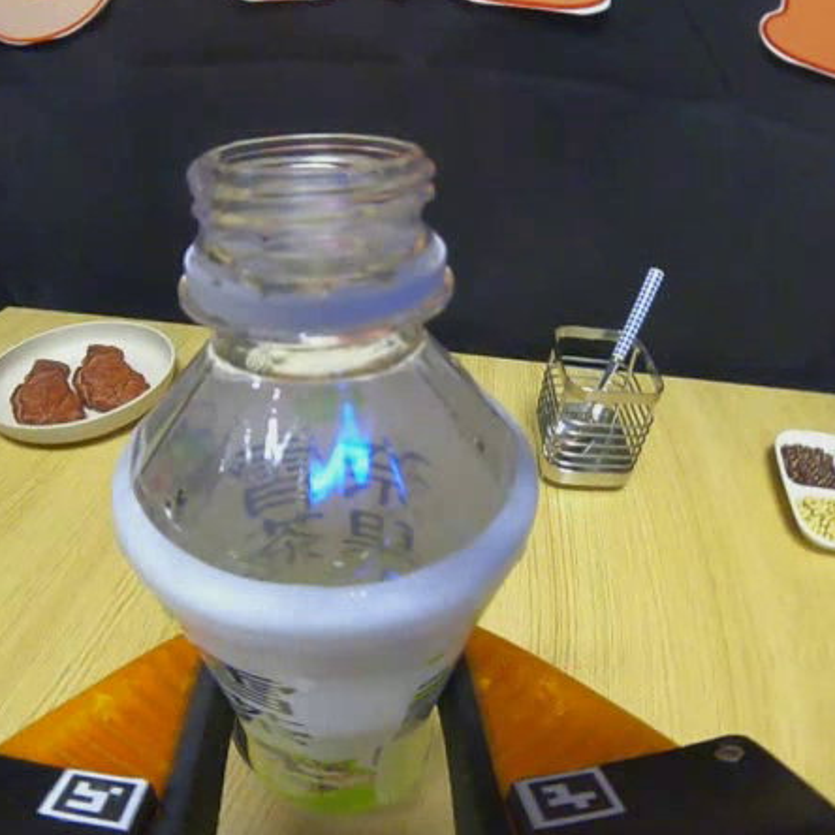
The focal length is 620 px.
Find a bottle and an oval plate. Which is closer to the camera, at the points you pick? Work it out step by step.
Bottle: at (328, 482), depth ≈ 7.5 cm
Oval plate: at (68, 341), depth ≈ 58.6 cm
Comparison: 7.5 < 58.6
Closer to the camera: bottle
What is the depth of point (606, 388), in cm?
41.2
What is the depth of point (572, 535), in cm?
37.0
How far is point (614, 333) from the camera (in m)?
0.428
